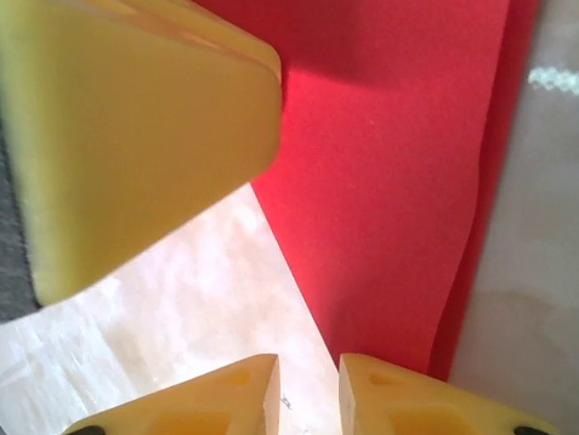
[request] Which is nearest the camera out of pixel <46, 391> and pixel <571, 156>? Tell me briefly.
[reply] Looks like pixel <571, 156>.
[request] How far away from the viewer does pixel <114, 412> sit? Answer in a sentence.
[reply] I'd say 7.0 centimetres.
[request] Tell me how far it is between pixel <46, 391> and pixel <384, 133>. Tell me briefly.
[reply] Somewhere around 24.1 centimetres.
